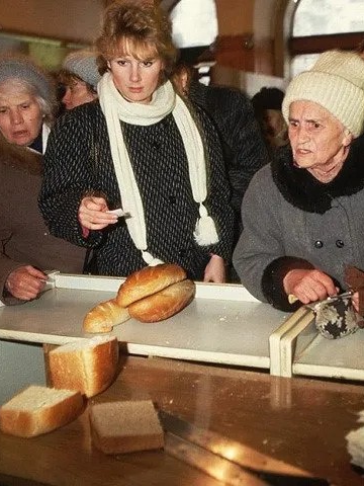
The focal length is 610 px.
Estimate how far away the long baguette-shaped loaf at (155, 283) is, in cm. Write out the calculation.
Endpoints: (115, 298), (182, 268)
Physical size ≈ 24.3 cm
Size in pixels = √((182 − 115)² + (298 − 268)²) = 73 px
Depth = focal length × physical size / size in pixels = 610 × 24.3 / 73 = 203.1 cm
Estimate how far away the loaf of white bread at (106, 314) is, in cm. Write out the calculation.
Endpoints: (85, 333), (123, 307)
Physical size ≈ 14.7 cm
Size in pixels = √((123 − 85)² + (333 − 307)²) = 46 px
Depth = focal length × physical size / size in pixels = 610 × 14.7 / 46 = 194.9 cm
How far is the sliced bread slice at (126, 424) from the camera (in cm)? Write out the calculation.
Endpoints: (90, 426), (162, 426)
Physical size ≈ 14.8 cm
Size in pixels = 162 − 90 = 72 px
Depth = focal length × physical size / size in pixels = 610 × 14.8 / 72 = 125.4 cm
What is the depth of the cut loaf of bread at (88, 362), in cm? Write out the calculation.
Endpoints: (47, 365), (120, 365)
Physical size ≈ 18.2 cm
Size in pixels = 120 − 47 = 73 px
Depth = focal length × physical size / size in pixels = 610 × 18.2 / 73 = 152.1 cm
